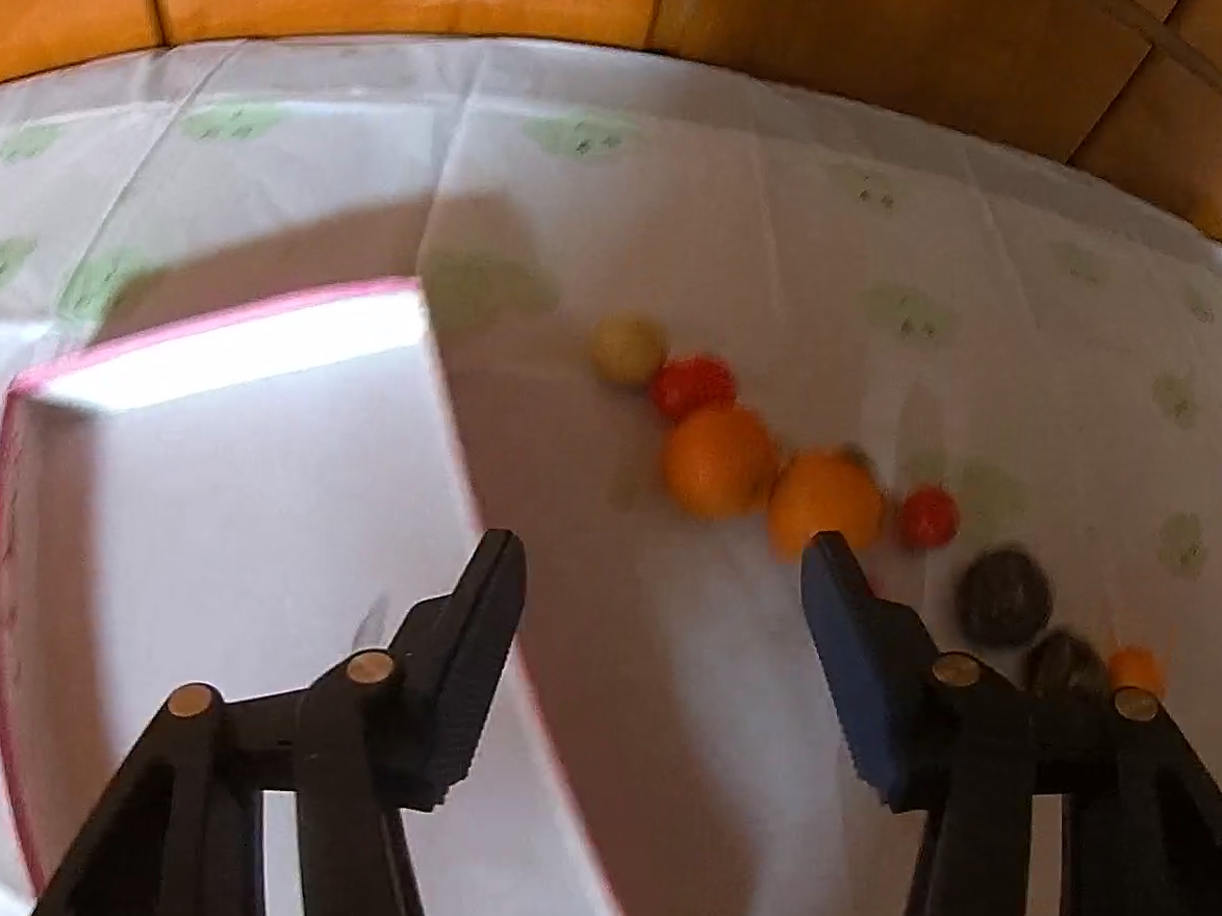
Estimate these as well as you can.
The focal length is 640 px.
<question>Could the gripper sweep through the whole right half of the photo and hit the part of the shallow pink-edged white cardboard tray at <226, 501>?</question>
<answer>no</answer>
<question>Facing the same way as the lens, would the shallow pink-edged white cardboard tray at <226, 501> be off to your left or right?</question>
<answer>left</answer>
